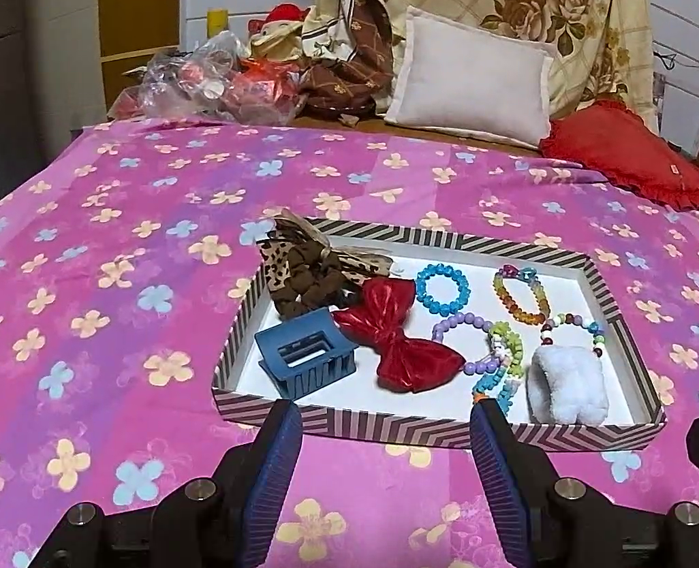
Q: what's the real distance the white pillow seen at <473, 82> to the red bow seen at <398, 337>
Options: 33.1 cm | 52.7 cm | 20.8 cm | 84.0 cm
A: 84.0 cm
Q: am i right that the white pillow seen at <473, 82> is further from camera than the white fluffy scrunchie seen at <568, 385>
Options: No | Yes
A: Yes
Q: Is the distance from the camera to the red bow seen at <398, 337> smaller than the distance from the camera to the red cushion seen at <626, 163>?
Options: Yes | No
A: Yes
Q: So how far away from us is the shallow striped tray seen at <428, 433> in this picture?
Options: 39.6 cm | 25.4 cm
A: 25.4 cm
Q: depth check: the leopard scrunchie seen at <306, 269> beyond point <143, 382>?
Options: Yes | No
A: Yes
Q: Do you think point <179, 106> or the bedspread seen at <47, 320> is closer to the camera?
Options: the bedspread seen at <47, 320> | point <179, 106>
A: the bedspread seen at <47, 320>
